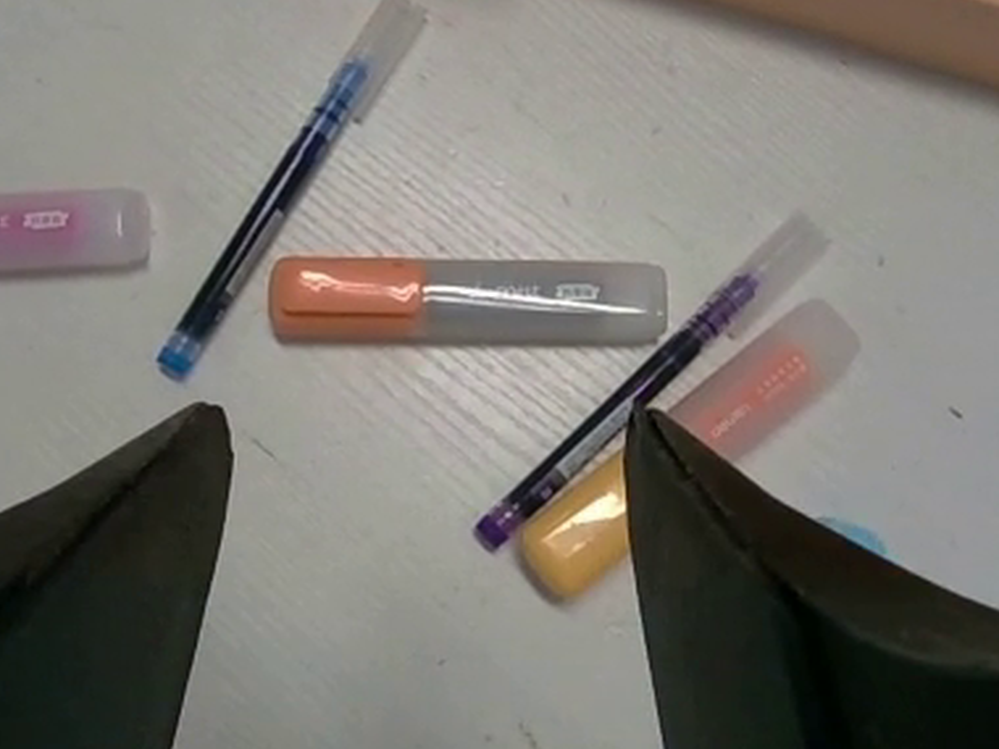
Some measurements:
The vertical direction in the picture that takes the orange highlighter located at (577, 540) to the purple highlighter located at (95, 229) is up.
The sideways direction that takes the gripper away from the orange highlighter located at (577, 540) is left.
Compared with the purple highlighter located at (95, 229), the jaws are further to the right in the image.
